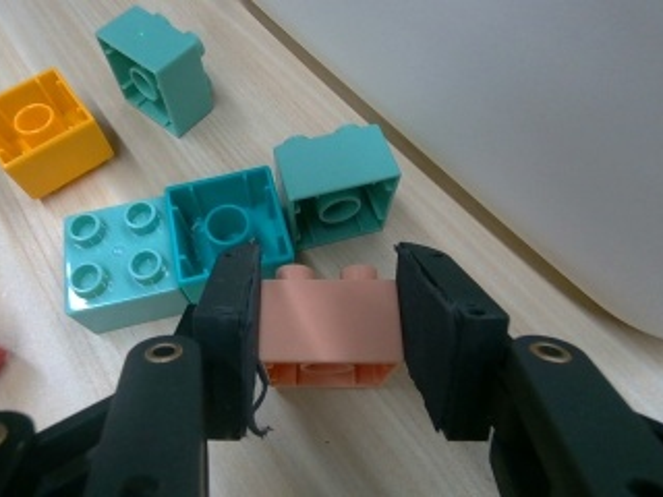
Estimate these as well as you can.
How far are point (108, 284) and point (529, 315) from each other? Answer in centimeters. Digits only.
12.3
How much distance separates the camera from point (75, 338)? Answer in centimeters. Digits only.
12.9
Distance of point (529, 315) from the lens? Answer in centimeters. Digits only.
14.2
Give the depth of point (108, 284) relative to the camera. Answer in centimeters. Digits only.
11.8
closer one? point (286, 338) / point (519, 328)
point (286, 338)
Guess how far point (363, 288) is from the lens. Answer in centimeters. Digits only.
9.7
